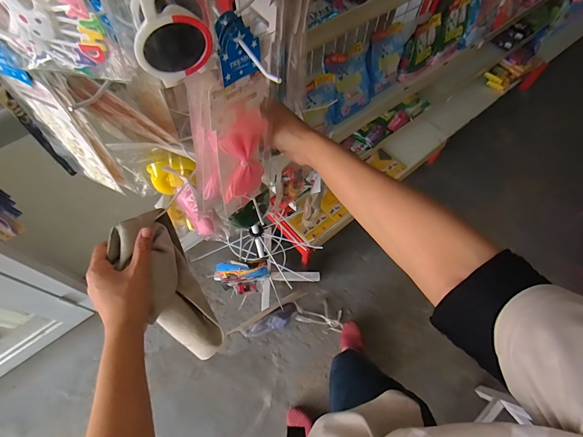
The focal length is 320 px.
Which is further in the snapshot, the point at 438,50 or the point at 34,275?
the point at 438,50

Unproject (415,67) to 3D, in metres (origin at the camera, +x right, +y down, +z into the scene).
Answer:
(0.412, -0.503, 1.063)

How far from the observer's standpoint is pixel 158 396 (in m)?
1.232

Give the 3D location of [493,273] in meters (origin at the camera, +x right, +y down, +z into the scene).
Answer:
(0.187, 0.051, 0.296)

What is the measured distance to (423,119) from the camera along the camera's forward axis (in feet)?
5.429

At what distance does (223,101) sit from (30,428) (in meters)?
1.542

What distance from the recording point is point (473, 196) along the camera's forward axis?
2.014m

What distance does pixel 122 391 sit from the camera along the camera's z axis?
0.308m

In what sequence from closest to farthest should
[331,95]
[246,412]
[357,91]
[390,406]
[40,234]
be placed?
1. [390,406]
2. [331,95]
3. [357,91]
4. [40,234]
5. [246,412]

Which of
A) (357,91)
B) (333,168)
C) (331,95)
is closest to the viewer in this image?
(333,168)

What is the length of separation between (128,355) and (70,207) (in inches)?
42.21

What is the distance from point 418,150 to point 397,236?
1510 millimetres

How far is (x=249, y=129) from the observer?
359 mm

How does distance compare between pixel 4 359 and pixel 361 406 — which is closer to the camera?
pixel 361 406

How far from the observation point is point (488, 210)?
1986mm

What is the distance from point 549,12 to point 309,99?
1866 millimetres

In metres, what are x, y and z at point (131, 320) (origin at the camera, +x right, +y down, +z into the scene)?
(-0.176, 0.113, 0.352)

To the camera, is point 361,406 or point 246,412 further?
point 246,412

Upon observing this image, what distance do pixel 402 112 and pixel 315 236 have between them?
0.643 metres

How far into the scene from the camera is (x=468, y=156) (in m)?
1.893

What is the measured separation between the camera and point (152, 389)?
1.235 meters

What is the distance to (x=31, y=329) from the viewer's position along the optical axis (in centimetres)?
133.5

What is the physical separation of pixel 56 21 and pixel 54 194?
3.698 ft
